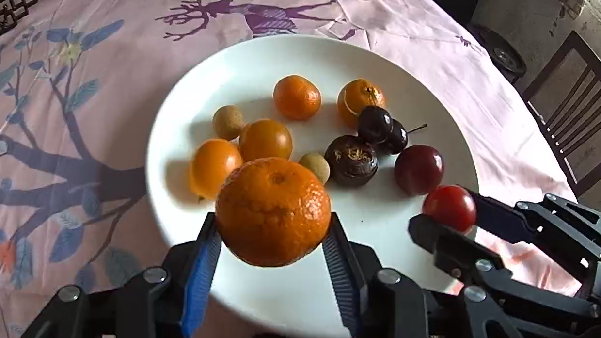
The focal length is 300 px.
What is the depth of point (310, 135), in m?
0.239
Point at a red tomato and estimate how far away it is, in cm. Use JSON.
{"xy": [449, 204], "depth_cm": 12.7}
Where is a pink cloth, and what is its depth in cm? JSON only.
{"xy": [18, 198], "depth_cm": 17.8}
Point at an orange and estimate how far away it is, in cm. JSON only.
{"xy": [271, 204], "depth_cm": 9.9}
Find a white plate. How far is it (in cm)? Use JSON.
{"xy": [293, 300], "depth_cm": 15.9}
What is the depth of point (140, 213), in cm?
19.0
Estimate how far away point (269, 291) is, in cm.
16.1
